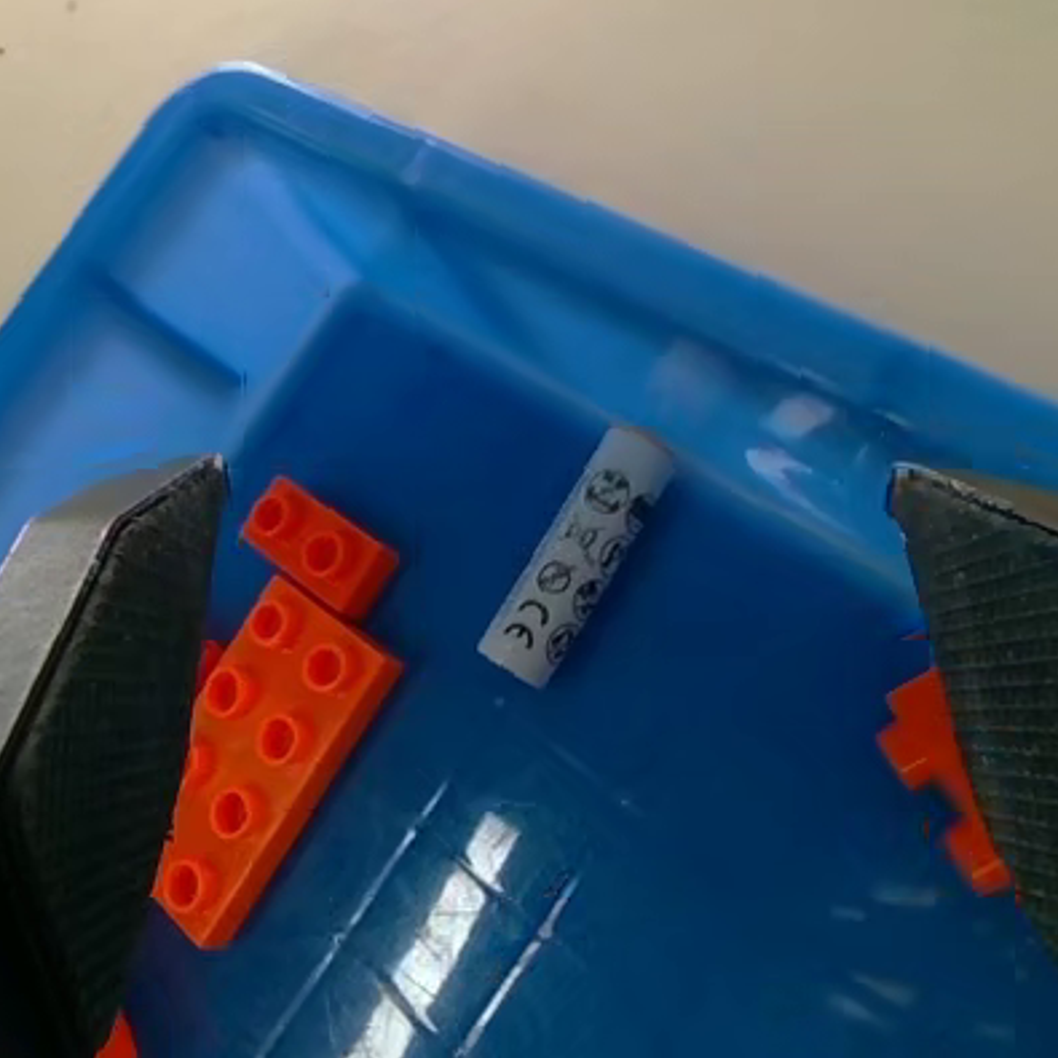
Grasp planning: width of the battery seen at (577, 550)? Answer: 1.3 centimeters
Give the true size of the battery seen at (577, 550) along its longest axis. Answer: 4.7 centimeters
